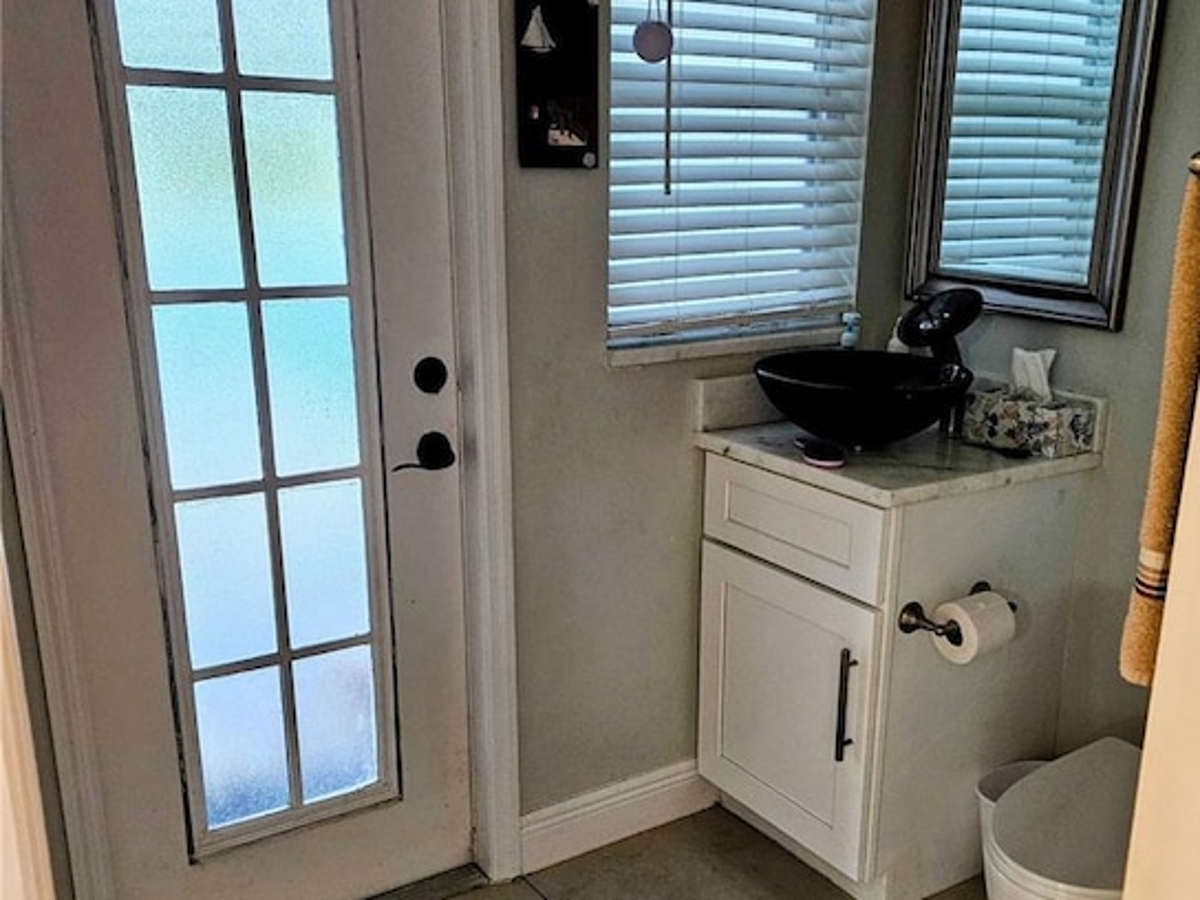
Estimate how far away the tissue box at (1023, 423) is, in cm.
255.5
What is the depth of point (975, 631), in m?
2.303
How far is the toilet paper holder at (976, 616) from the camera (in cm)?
234.0
